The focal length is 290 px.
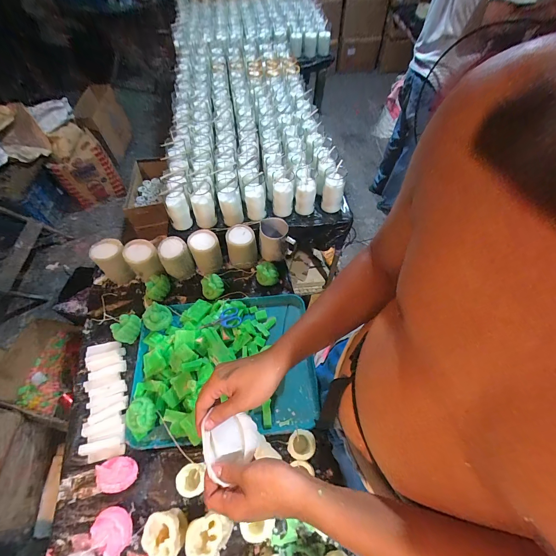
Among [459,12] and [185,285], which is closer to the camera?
[185,285]

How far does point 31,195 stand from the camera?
5.322ft

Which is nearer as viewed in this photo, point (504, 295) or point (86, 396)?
point (504, 295)

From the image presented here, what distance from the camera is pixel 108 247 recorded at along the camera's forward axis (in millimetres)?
775

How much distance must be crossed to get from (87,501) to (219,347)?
0.39 meters

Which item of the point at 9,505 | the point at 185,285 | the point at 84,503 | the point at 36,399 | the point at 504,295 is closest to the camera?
the point at 504,295

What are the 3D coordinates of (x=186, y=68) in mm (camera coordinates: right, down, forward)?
(-417, -960, 1323)

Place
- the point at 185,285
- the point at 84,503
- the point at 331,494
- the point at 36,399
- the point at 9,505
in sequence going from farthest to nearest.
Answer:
the point at 36,399
the point at 9,505
the point at 185,285
the point at 84,503
the point at 331,494

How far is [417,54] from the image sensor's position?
1340mm

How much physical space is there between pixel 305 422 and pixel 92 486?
1.509 ft

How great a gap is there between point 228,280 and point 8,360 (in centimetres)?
107.9

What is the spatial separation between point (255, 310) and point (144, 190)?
1.24 metres

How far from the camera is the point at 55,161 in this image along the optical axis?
5.276 ft

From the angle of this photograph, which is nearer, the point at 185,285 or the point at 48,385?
the point at 185,285

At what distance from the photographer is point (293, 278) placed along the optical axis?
1.22 m

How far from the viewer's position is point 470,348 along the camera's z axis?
0.772ft

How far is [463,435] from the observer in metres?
0.26

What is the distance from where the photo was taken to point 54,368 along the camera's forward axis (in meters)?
1.29

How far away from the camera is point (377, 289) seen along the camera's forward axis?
444mm

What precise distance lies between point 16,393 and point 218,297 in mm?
1094

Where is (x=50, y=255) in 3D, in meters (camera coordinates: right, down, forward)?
(-1.302, -0.128, 1.656)

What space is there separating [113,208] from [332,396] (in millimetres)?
1988

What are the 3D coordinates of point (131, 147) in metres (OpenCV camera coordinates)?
(-1.104, -0.980, 2.174)
